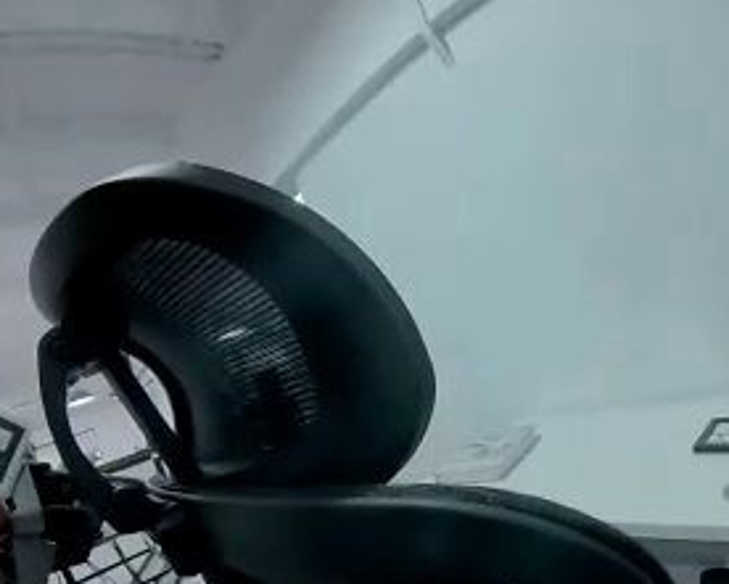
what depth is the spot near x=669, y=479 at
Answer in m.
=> 0.5m
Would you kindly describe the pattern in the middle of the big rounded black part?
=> Fine parallel lines
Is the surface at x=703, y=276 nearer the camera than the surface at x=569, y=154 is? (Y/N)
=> Y
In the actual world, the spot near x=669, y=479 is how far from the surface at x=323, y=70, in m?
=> 2.0m
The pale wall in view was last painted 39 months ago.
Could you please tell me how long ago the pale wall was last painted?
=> 39 months ago
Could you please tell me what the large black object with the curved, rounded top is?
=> An office chair
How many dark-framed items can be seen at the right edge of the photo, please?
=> There is one dark-framed item.
